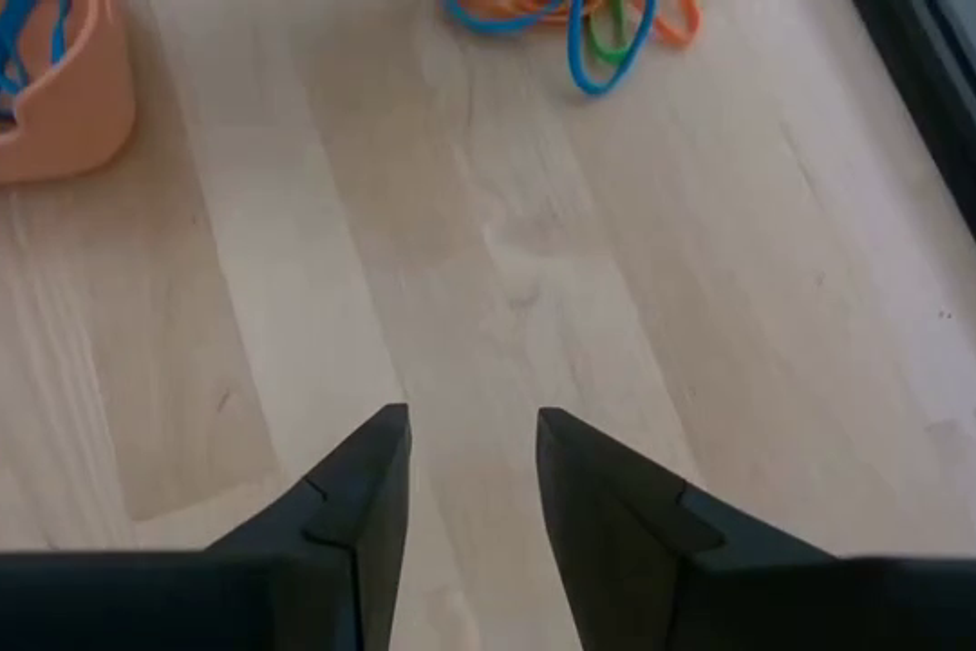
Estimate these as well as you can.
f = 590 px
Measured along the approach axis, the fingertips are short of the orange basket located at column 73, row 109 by 8 centimeters.
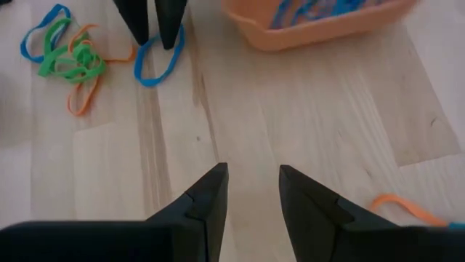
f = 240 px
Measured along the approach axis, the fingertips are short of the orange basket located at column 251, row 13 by 16 centimeters.
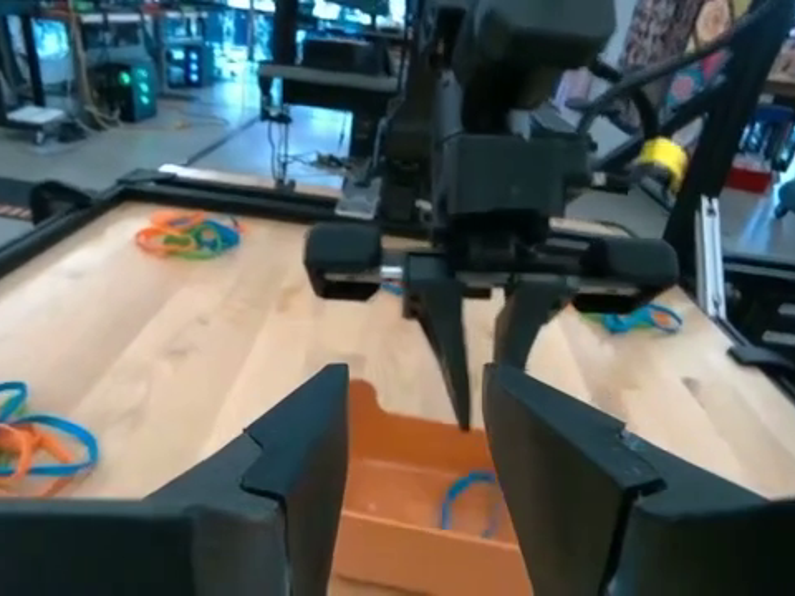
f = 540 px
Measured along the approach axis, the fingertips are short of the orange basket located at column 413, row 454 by 19 centimeters.
